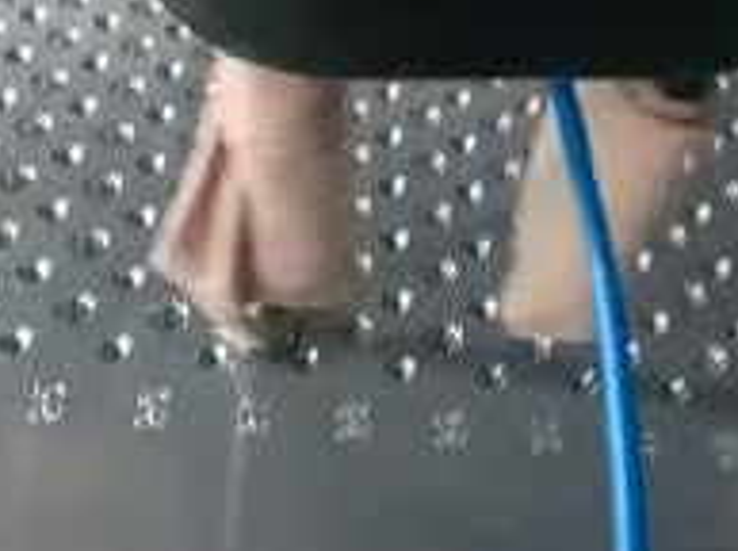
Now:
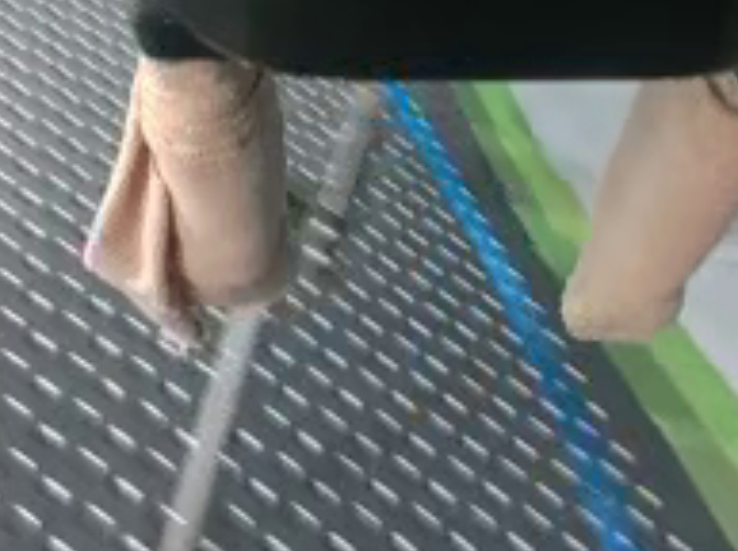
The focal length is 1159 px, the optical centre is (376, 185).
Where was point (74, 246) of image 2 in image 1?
out of view
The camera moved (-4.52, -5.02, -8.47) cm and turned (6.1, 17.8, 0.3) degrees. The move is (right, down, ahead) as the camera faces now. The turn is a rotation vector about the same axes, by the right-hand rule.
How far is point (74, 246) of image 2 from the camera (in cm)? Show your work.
Match in image 1: out of view, so can't triangulate
Estimated depth ≈ 42.2 cm
